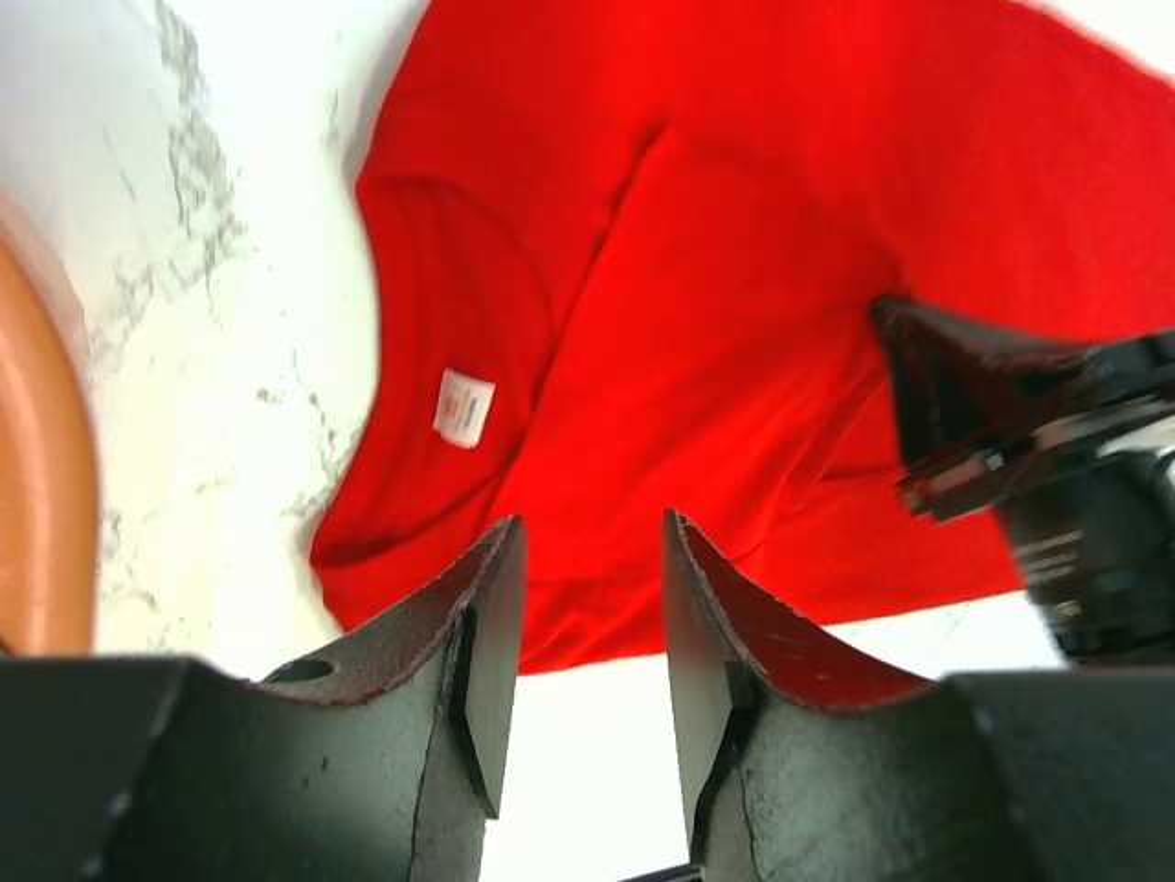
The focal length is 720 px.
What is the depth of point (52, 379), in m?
0.219
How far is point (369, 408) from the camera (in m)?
0.289
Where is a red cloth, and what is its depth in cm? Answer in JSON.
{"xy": [643, 212], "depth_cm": 31.7}
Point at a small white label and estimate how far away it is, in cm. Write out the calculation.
Location: (463, 405)
Endpoints: (452, 443), (470, 379)
Size in the image = sqrt((470 - 452)^2 + (443 - 379)^2) = 66 px
True size ≈ 2.8 cm
Distance from the camera = focal length * true size / size in the image = 720 * 2.8 / 66 = 30.5 cm
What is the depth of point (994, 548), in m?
0.522
